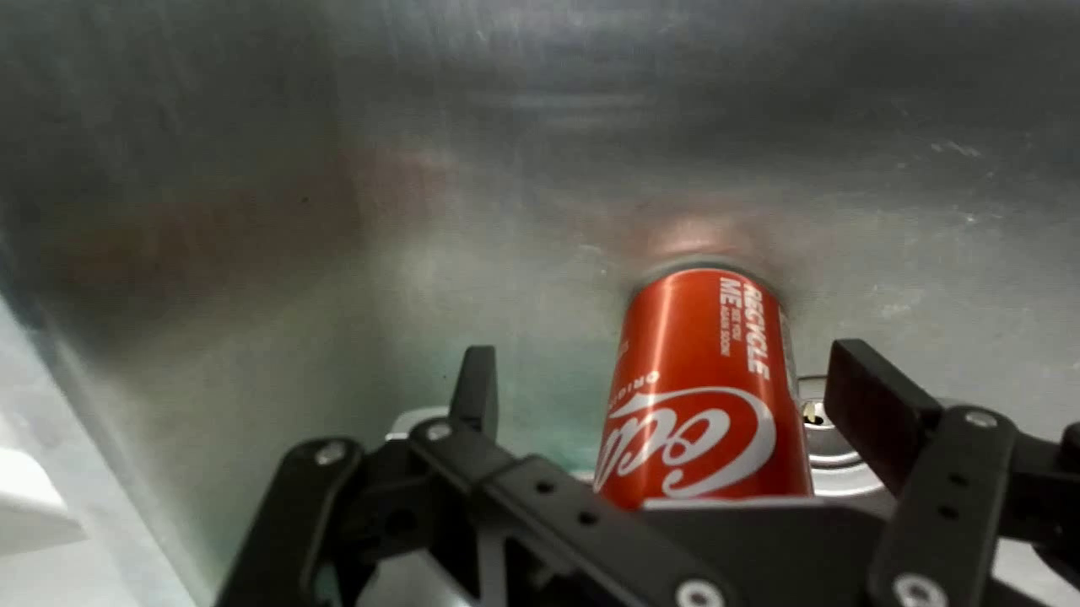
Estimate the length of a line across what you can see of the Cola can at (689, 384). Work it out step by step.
True span ≈ 5.2 cm
Opposite edges: (611, 391), (793, 375)
Apparent span = √((793 - 611)² + (391 - 375)²) = 183 px
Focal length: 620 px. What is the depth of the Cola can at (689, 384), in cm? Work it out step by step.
Distance = focal length × true span / apparent span = 620 × 5.2 / 183 = 17.6 cm
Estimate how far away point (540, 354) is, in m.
0.242
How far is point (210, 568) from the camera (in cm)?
15.2
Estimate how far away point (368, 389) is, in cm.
20.9
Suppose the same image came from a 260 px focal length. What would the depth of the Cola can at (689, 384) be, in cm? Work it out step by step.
Distance = focal length × true span / apparent span = 260 × 5.2 / 183 = 7.4 cm
